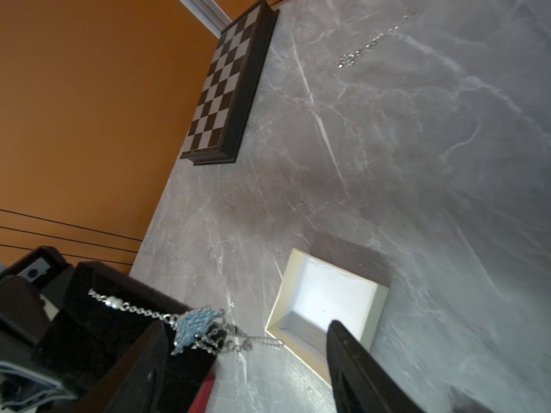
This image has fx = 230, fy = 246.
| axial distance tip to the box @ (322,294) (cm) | 11.2 |
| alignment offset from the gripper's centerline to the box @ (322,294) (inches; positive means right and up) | (3.1, -3.9) |
